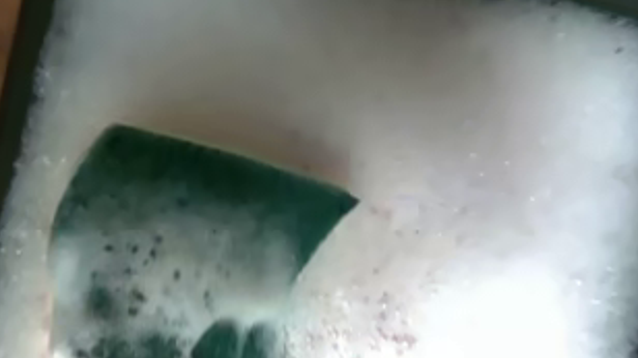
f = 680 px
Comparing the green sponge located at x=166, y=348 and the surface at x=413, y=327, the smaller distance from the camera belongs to the green sponge located at x=166, y=348.
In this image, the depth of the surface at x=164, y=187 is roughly 160 millimeters.
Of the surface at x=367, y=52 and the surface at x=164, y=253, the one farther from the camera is the surface at x=367, y=52.
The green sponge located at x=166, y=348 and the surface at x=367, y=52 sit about 94 millimeters from each other.
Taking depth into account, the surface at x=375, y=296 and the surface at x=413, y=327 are 15 millimeters apart.
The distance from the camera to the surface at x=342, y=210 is 174 millimeters.
